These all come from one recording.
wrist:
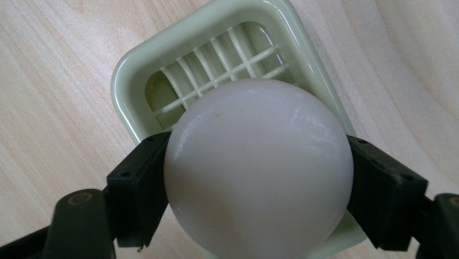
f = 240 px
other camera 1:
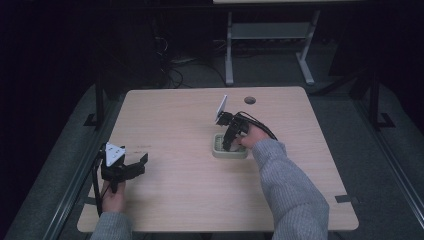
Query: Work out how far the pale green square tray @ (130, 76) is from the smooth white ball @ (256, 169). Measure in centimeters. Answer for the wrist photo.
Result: 6.6cm.
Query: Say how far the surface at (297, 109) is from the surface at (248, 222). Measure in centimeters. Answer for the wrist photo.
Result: 3.9cm.
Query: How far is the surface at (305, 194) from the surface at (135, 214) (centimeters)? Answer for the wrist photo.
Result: 5.1cm.
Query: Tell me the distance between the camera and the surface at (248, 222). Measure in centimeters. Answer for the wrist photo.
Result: 7.5cm.
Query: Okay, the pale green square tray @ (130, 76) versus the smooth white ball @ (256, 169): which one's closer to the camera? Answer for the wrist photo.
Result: The smooth white ball.
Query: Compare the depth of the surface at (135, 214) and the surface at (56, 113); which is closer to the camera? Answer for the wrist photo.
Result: The surface at (135, 214).
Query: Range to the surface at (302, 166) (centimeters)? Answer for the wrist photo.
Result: 7.2cm.
